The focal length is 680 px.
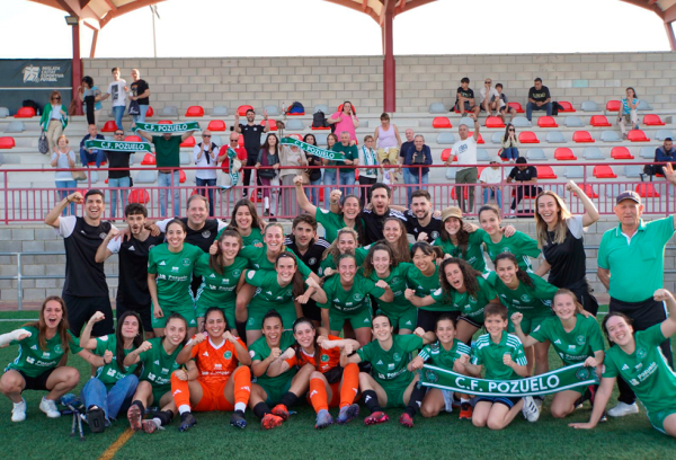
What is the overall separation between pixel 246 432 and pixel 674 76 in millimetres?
19069

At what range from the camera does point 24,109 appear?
19.5 meters

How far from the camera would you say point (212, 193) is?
11.5 meters

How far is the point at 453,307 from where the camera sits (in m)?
6.14

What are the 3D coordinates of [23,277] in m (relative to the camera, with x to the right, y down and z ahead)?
(-4.92, 0.75, 10.66)

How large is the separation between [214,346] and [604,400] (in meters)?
3.19

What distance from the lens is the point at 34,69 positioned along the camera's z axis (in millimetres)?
20328

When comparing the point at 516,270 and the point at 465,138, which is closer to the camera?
the point at 516,270

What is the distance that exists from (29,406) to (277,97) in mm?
14917

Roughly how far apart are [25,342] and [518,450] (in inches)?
157

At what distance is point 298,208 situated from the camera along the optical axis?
39.0ft

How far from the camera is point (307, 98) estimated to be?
1986cm

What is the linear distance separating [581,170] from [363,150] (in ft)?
21.3

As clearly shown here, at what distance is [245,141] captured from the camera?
42.7 ft

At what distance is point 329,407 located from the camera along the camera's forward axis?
588 centimetres

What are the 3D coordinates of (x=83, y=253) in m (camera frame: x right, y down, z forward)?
(-2.43, 0.22, 6.53)

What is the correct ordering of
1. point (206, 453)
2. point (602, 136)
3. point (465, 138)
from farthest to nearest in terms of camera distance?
1. point (602, 136)
2. point (465, 138)
3. point (206, 453)

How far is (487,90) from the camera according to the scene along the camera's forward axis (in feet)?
59.8

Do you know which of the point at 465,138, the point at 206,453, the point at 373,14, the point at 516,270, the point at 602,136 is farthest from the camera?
the point at 373,14

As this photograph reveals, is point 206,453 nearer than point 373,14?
Yes

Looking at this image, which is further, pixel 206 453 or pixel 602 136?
pixel 602 136

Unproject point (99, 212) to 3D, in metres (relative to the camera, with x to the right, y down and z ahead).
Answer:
(-2.31, -0.17, 6.62)

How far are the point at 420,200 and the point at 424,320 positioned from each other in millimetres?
1216
